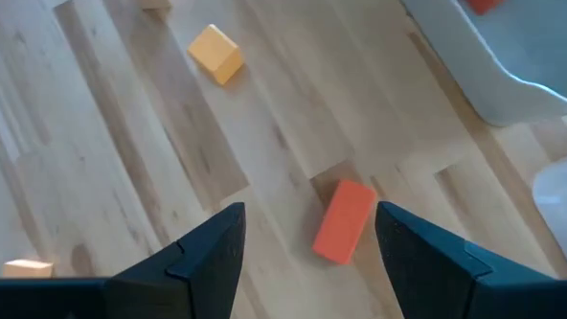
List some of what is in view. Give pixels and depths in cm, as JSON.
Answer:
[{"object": "red bar", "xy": [344, 219], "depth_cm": 23.6}]

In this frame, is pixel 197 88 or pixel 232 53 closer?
pixel 232 53

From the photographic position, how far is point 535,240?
247 millimetres

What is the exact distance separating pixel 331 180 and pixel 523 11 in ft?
0.720

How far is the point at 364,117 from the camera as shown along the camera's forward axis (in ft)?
0.868

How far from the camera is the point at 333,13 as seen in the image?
0.910 feet

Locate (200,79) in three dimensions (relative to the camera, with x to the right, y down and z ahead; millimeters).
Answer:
(-73, -70, 274)

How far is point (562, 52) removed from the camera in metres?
0.257

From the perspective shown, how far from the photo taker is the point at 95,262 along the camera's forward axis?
10.06 inches

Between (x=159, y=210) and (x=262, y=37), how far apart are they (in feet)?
0.571

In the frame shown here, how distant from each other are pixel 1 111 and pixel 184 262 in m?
0.320

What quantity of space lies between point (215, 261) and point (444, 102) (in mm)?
256

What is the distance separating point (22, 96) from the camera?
27.7 centimetres

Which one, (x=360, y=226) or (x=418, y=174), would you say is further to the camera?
(x=418, y=174)

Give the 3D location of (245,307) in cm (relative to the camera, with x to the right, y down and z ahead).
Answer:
(-3.0, 11.9, 24.7)

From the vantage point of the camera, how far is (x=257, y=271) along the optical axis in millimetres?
251

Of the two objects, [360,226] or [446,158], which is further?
[446,158]

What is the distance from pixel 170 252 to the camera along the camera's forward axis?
70mm
